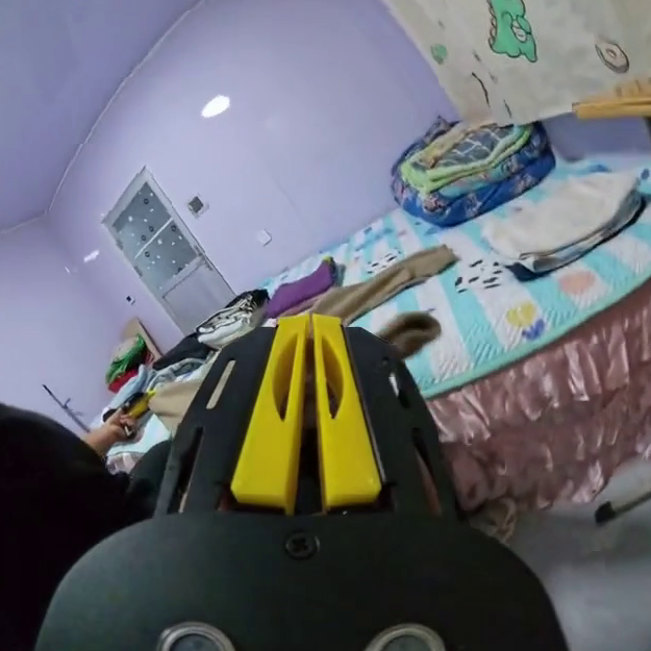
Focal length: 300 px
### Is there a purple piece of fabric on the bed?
Yes, there's a purple one lying among the clothes.

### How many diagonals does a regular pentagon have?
A regular pentagon has five diagonals.

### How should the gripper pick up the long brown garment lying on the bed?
Pinch a fold of the fabric gently and lift slowly so it doesn't drag the other clothes along.

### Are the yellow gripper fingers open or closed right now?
They're nearly closed, with just a narrow gap between them.

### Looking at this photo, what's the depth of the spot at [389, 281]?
0.9 m, roughly.

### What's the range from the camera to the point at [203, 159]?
Somewhere near 2.0 m.

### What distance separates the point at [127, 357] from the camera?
It's about 2.7 m away.

